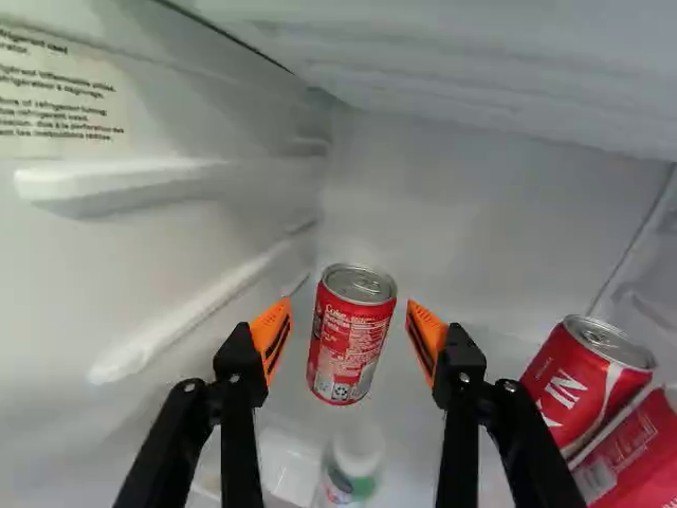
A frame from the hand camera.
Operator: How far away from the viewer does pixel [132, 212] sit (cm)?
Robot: Its depth is about 11.1 cm.
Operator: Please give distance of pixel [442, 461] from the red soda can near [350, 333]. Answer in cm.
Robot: It's about 9.0 cm.
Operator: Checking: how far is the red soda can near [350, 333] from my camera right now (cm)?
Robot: Roughly 16.8 cm from the viewpoint.
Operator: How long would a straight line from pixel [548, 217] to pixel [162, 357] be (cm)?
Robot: ~39.5 cm
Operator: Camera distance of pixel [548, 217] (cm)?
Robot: Pixel [548, 217] sits about 30.0 cm away.
